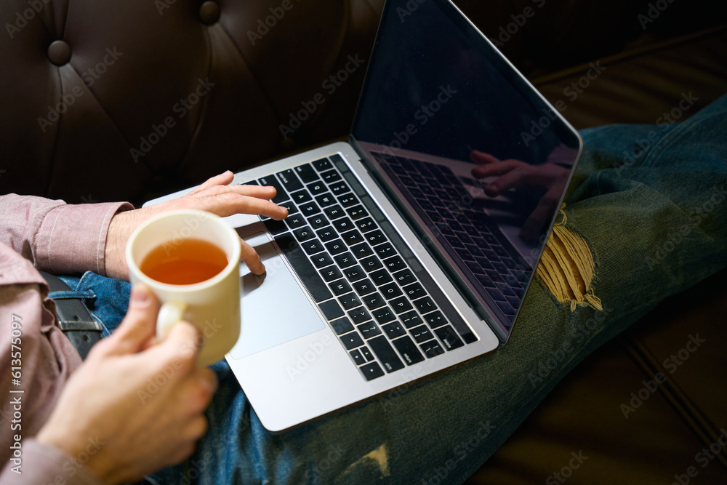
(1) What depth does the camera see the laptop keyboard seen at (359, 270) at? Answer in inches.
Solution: 28.7
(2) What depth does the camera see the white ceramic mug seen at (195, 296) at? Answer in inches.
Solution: 20.3
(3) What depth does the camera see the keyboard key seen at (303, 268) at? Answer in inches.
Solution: 28.7
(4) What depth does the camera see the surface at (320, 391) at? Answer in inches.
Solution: 25.8
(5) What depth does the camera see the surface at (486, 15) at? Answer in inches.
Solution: 37.0
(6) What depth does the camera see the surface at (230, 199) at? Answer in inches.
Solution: 27.6
